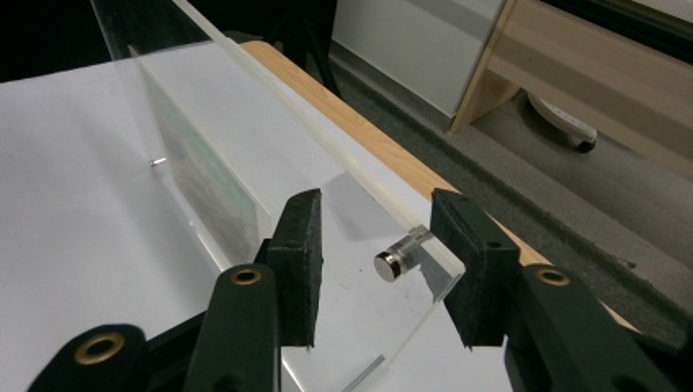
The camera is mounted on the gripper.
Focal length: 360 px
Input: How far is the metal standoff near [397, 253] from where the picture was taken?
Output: 8.4 centimetres.
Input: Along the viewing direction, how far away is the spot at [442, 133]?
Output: 154.6 centimetres.
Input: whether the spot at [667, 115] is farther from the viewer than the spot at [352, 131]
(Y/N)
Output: Y.
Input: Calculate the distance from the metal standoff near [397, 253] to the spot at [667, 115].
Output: 130.7 centimetres.
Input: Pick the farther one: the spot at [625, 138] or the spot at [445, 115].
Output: The spot at [445, 115].
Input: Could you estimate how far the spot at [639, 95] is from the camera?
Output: 102.7 centimetres.
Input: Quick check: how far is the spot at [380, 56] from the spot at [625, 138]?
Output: 100.3 centimetres.
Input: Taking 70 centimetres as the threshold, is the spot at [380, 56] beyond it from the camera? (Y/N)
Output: Y.
